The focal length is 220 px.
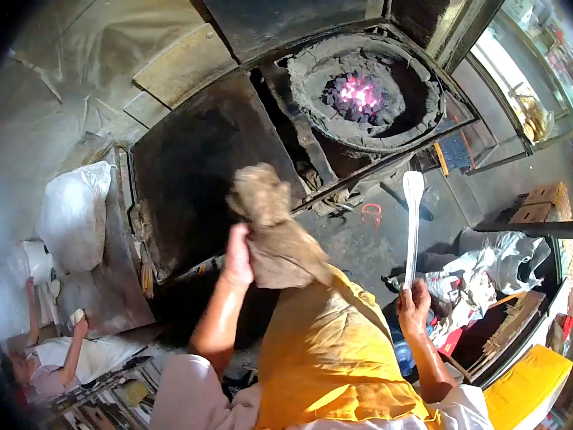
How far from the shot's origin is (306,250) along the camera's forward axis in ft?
1.23

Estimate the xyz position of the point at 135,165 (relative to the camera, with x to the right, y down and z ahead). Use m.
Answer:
(-0.650, -0.211, 0.767)

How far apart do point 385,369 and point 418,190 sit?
1.178ft

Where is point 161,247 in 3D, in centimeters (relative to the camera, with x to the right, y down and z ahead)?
(-44.8, 11.5, 69.3)

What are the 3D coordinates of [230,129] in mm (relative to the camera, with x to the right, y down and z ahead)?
(-186, -282, 671)

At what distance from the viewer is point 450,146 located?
0.89 m

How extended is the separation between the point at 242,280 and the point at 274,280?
6.1 centimetres

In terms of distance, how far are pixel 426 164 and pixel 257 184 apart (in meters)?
1.26

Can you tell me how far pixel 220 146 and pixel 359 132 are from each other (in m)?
0.45

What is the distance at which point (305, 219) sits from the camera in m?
1.31

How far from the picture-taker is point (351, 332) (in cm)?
38.6

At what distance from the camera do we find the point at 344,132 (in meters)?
0.63

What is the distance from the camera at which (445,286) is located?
31.02 inches

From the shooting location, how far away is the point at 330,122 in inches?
24.37

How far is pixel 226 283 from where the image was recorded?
15.52 inches

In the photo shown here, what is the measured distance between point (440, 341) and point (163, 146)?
1.58 meters

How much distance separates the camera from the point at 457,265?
2.666 ft
